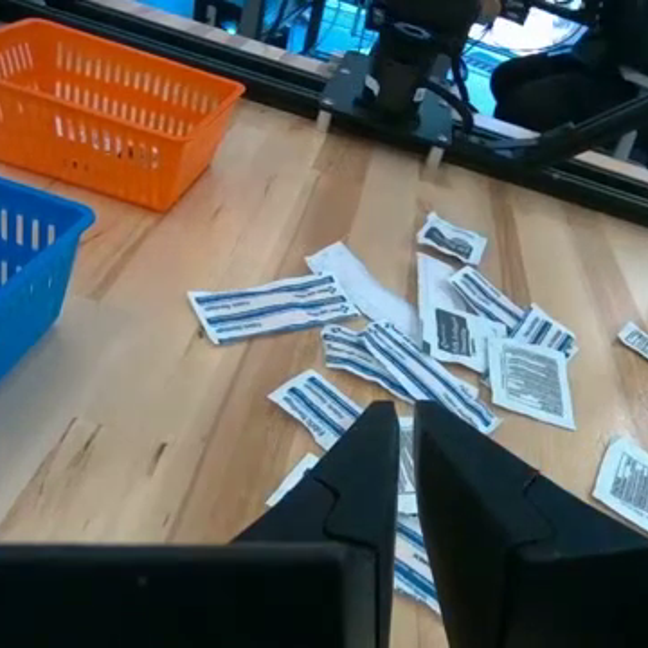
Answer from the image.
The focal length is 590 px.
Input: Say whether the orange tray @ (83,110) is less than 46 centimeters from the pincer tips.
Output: Yes.
